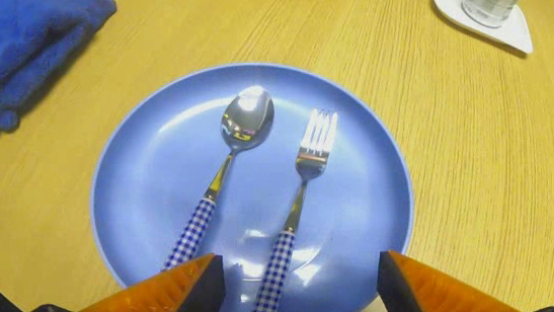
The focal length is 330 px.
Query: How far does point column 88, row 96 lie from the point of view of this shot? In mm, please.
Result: It's roughly 256 millimetres from the lens.
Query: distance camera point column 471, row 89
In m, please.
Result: Estimated at 0.263 metres.
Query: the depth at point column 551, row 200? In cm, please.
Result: Estimated at 21.1 centimetres.
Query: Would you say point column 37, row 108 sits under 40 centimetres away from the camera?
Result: yes
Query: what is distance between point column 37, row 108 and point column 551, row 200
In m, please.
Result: Best guess: 0.489 metres.
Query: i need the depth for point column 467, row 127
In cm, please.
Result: Roughly 24.5 centimetres.
